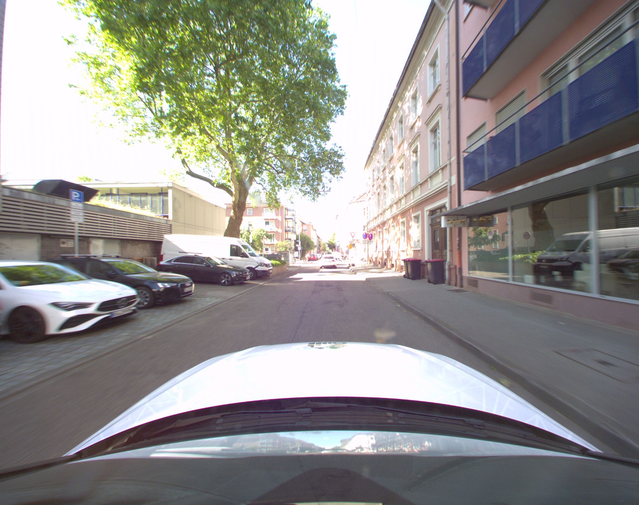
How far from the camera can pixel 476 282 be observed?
8.21 metres

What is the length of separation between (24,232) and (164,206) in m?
11.3

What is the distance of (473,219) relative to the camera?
28.1 ft

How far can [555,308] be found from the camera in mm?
5332

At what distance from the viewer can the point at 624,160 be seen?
3.52 m

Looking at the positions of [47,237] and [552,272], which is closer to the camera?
[552,272]

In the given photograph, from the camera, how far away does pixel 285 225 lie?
54.9m

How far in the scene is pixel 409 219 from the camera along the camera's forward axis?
48.7 feet

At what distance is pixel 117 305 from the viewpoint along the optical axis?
505 cm

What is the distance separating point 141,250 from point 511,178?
68.9 feet

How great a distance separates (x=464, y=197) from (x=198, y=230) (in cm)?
2226

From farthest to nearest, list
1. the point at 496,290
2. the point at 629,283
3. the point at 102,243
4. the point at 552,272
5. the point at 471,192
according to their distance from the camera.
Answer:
the point at 102,243 > the point at 471,192 > the point at 496,290 > the point at 552,272 > the point at 629,283

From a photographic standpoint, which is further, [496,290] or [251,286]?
[251,286]

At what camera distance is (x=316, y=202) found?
27.8m

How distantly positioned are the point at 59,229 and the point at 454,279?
58.4 ft

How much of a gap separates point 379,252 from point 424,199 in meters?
11.8

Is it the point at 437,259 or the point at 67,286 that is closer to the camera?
the point at 67,286

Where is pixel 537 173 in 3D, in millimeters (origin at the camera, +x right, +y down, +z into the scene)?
(5079, -1823, 5681)

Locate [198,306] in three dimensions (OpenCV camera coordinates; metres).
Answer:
(-3.92, 1.71, 7.45)

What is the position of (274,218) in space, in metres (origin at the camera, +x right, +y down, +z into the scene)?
(-11.03, -7.10, 53.47)

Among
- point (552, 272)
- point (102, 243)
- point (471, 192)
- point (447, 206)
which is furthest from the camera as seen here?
point (102, 243)

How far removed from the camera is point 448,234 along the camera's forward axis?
384 inches

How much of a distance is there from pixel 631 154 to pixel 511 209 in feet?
11.3
